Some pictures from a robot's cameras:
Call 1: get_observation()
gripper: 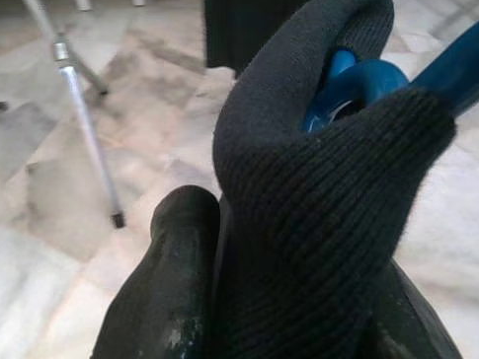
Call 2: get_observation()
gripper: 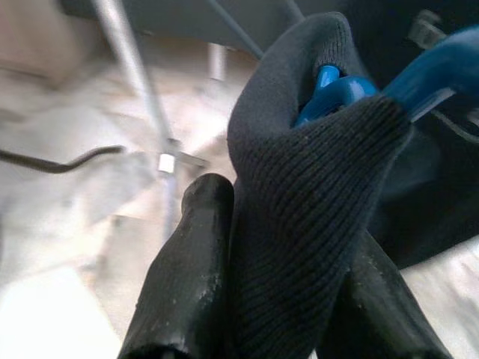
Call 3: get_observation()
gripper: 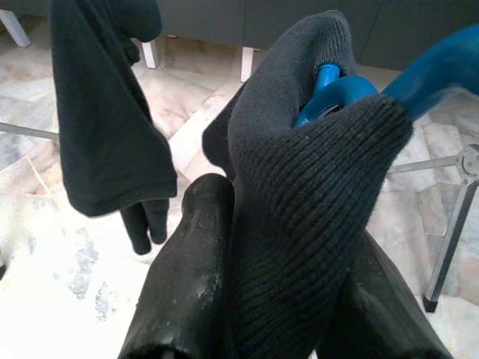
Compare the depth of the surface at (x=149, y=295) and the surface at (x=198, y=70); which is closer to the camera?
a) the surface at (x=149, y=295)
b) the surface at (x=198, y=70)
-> a) the surface at (x=149, y=295)
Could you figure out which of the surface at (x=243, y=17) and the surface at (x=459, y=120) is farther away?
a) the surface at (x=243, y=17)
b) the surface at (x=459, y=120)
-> b) the surface at (x=459, y=120)
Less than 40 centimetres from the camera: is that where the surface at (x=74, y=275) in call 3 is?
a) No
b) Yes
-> a) No
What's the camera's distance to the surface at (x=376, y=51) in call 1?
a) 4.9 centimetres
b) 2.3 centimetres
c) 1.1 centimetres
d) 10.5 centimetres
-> d) 10.5 centimetres
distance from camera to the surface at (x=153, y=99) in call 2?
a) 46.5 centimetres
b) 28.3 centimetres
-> a) 46.5 centimetres
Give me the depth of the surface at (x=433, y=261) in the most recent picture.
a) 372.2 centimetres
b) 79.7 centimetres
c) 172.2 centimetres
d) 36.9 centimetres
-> b) 79.7 centimetres
